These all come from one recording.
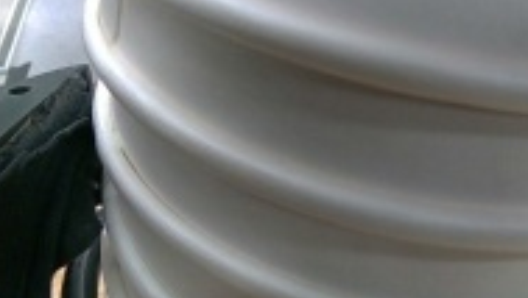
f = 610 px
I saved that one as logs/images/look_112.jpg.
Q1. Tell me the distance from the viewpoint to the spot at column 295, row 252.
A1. Approx. 5.2 centimeters.

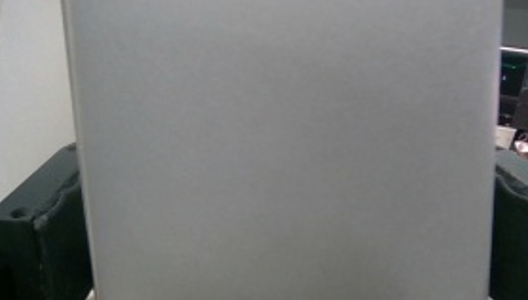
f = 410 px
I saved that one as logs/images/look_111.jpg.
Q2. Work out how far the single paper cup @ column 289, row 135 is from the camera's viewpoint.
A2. Approx. 5.3 centimeters.

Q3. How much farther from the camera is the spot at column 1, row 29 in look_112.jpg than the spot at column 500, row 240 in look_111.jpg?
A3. 176.0 centimeters.

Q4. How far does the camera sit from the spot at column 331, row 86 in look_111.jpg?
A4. Approx. 5.2 centimeters.

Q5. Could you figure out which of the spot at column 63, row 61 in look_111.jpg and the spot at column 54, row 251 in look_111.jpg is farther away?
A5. The spot at column 63, row 61 in look_111.jpg.

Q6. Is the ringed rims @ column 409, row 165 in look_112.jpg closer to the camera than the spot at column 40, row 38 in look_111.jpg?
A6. Yes.

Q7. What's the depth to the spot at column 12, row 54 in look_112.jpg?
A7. Approx. 172.5 centimeters.

